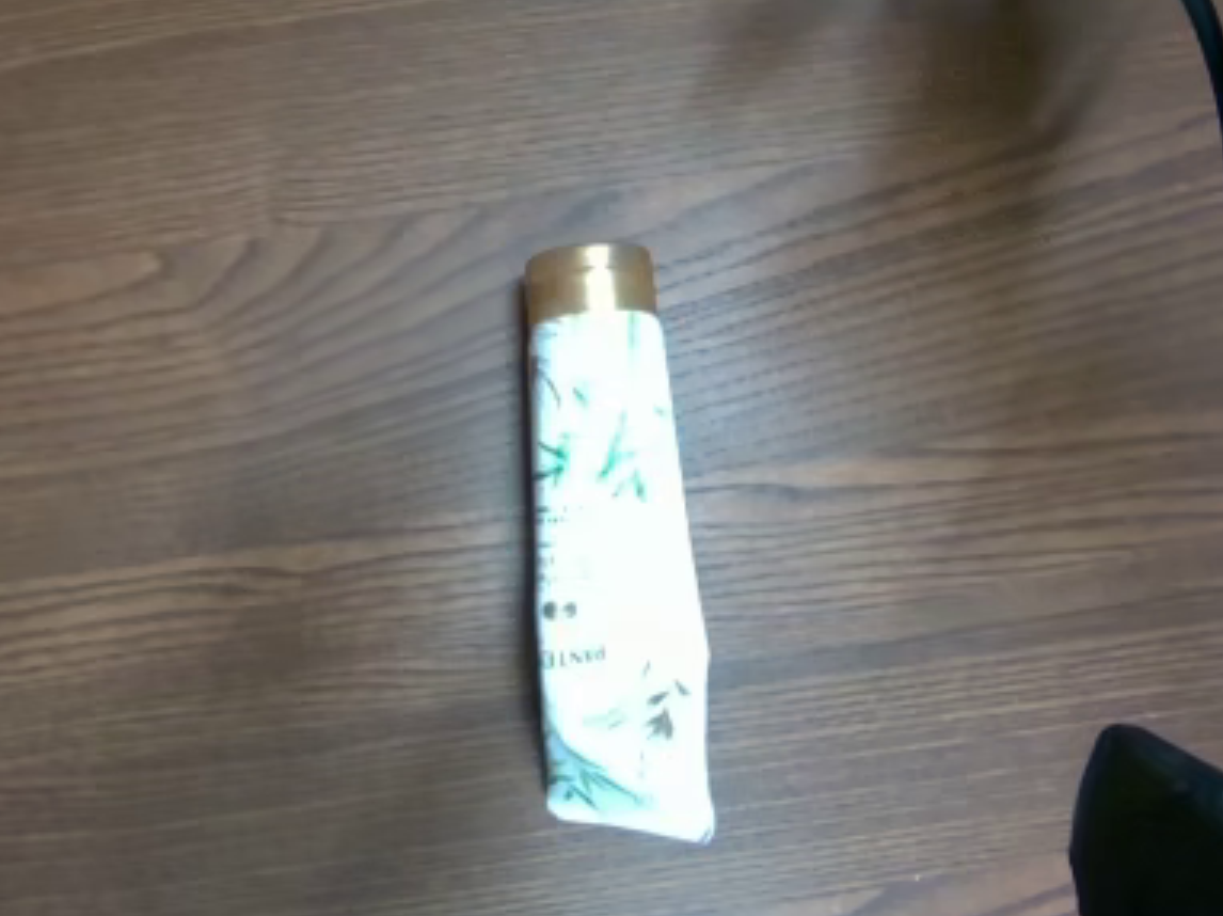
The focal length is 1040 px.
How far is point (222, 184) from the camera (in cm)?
41.5
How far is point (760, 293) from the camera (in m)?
0.414
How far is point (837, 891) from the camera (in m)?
0.385
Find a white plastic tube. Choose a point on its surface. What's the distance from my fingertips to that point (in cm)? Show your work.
Where the fingertips would meet: at (500, 785), depth ~ 9.5 cm
White plastic tube: at (616, 574), depth ~ 35.6 cm
Ahead = object depth - fingertip depth = 35.6 - 9.5 = 26.1 cm
Right of the fingertips ~ 3.7 cm
Down from the fingertips ~ 2.0 cm
Straight-line distance = sqrt(ahead**2 + right**2 + down**2) = sqrt(26.1**2 + 3.7**2 + 2.0**2) = 26.4 cm
